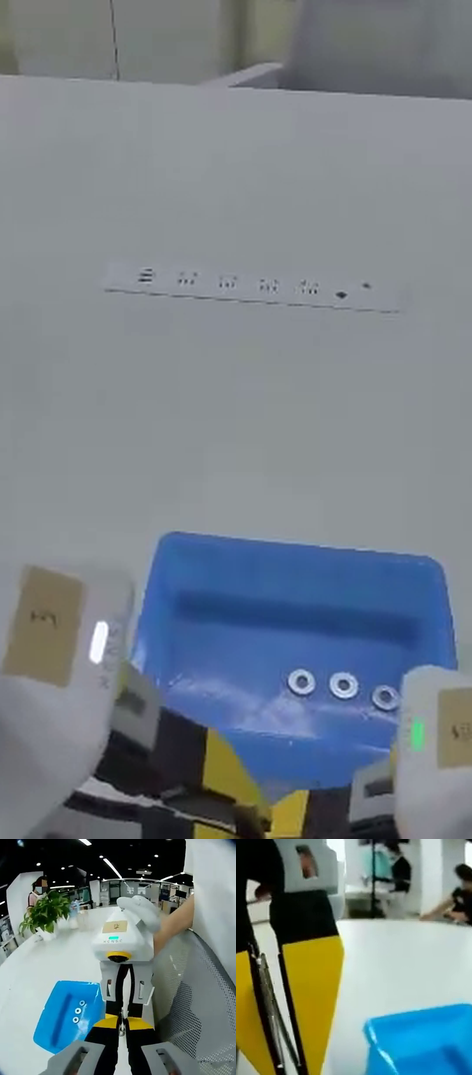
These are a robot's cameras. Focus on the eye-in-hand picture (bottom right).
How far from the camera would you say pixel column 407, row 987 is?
Relative to the camera, pixel column 407, row 987 sits at a depth of 31.5cm.
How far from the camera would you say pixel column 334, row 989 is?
Relative to the camera, pixel column 334, row 989 sits at a depth of 6.9cm.
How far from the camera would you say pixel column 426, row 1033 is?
Relative to the camera, pixel column 426, row 1033 sits at a depth of 17.6cm.
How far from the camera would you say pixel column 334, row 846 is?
Relative to the camera, pixel column 334, row 846 sits at a depth of 352.1cm.
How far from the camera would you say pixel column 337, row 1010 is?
Relative to the camera, pixel column 337, row 1010 sits at a depth of 25.1cm.
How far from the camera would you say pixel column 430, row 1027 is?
Relative to the camera, pixel column 430, row 1027 sits at a depth of 17.6cm.
